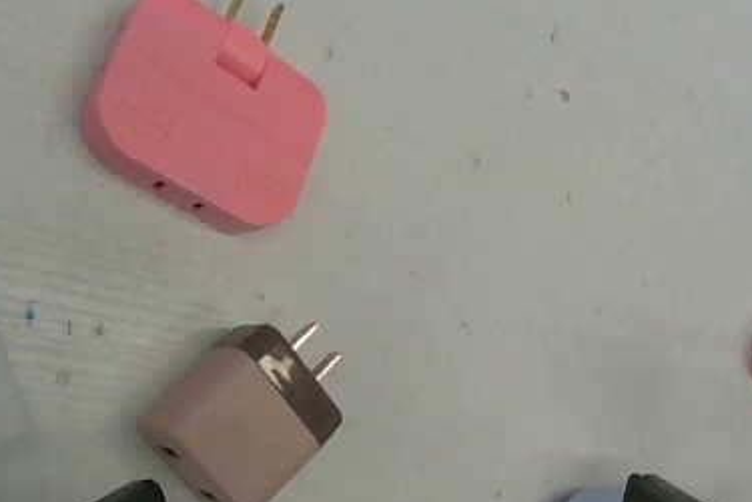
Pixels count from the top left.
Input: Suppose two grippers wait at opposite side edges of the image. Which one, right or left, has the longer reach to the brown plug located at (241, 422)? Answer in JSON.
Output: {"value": "right"}
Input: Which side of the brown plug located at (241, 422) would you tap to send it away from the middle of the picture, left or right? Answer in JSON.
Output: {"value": "right"}
